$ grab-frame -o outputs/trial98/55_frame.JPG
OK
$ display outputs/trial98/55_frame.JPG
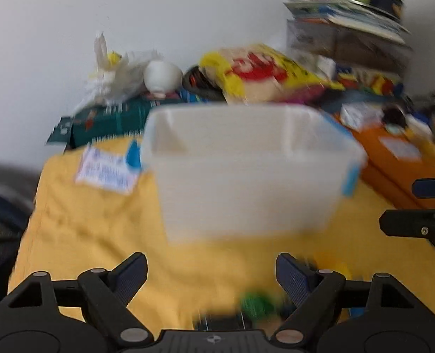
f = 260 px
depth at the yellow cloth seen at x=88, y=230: 33.8 centimetres.
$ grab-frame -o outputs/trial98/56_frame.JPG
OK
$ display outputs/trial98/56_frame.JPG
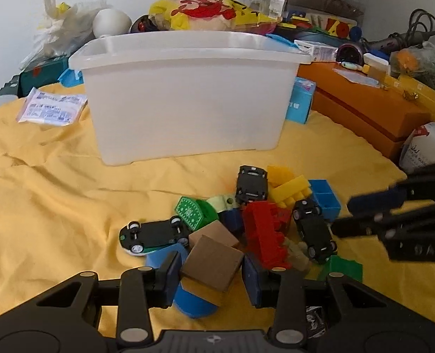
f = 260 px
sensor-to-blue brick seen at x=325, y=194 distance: 25.5 centimetres.
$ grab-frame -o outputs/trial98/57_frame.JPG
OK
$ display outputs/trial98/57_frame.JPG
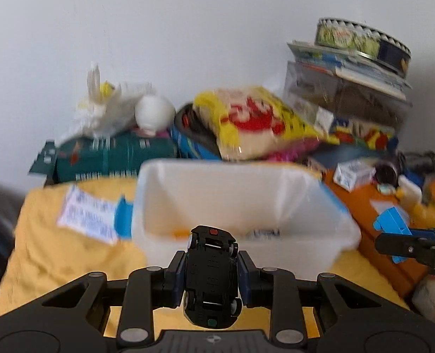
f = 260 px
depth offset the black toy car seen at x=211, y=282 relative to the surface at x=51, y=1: -30.9 centimetres.
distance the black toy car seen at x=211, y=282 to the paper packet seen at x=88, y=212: 35.3 centimetres.
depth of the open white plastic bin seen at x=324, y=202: 36.1 centimetres.
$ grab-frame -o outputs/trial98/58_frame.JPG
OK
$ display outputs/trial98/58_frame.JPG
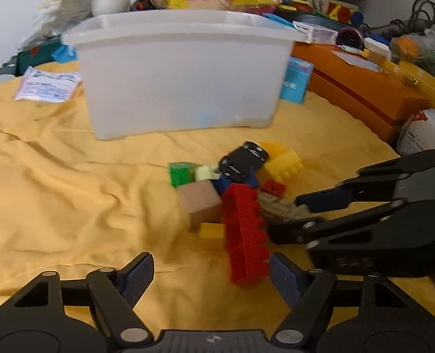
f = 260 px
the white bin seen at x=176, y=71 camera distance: 26.5 centimetres.
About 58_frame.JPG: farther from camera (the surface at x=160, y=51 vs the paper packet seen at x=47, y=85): The paper packet seen at x=47, y=85.
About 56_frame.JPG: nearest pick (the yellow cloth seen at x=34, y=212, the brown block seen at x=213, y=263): The brown block.
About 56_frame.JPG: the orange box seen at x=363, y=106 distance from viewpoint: 39.8 centimetres.
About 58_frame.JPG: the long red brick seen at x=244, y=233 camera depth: 17.6 centimetres.
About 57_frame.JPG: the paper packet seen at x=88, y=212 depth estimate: 40.3 centimetres.
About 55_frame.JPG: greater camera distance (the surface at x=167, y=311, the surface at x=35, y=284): The surface at x=167, y=311.
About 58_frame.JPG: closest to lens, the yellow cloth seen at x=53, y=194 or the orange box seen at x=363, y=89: The yellow cloth.
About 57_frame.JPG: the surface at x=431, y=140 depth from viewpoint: 51.8 centimetres.
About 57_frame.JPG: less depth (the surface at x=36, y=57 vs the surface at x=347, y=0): The surface at x=36, y=57.
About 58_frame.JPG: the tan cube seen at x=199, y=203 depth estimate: 20.4 centimetres.
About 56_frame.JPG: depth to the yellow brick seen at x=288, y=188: 25.8 centimetres.
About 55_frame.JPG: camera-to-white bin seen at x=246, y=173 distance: 28.3 centimetres.
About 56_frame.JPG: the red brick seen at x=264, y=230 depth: 19.0 centimetres.
